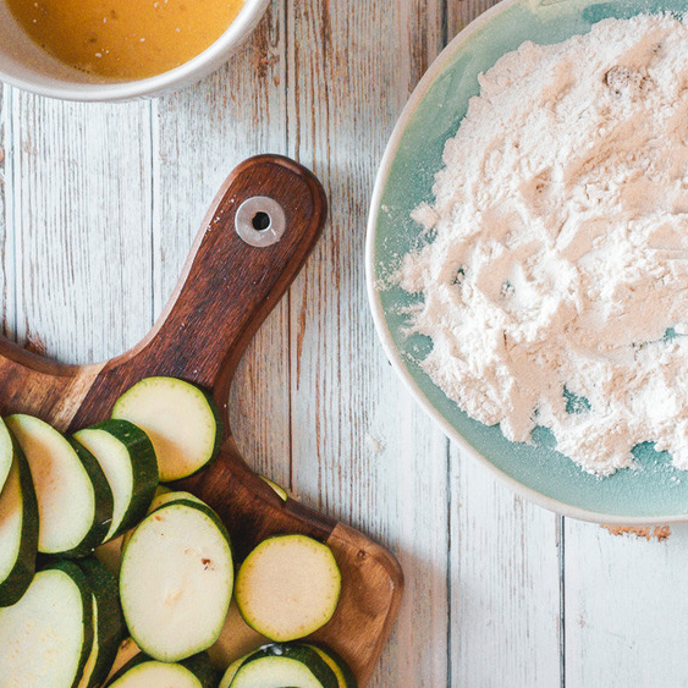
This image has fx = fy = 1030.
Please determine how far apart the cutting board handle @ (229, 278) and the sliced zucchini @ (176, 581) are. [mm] 139 millimeters
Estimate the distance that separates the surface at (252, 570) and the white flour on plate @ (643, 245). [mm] 229 millimeters
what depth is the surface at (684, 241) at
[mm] 443 millimeters
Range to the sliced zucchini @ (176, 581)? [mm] 460 millimeters
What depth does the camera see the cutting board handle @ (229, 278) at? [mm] 471 millimeters
